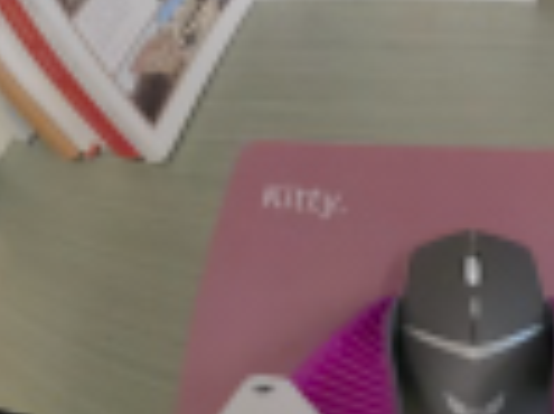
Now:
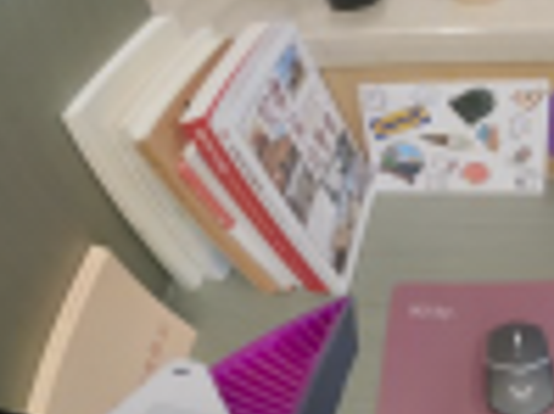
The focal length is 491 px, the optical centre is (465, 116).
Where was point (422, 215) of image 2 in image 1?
[320, 29]
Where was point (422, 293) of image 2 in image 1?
[291, 162]
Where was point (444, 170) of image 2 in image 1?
out of view
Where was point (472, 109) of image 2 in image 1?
out of view
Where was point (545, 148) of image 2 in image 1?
out of view
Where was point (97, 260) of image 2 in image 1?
out of view
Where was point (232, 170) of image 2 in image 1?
out of view
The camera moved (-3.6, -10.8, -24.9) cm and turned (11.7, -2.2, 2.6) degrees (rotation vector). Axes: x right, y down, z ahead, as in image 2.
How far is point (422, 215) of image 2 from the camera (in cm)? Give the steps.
Match in image 1: (320, 29)
Lens distortion: too large to triangulate
Depth by eye ≈ 58.2 cm
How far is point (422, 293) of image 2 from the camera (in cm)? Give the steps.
Match in image 1: (291, 162)
Lens distortion: too large to triangulate
Depth by eye ≈ 49.3 cm
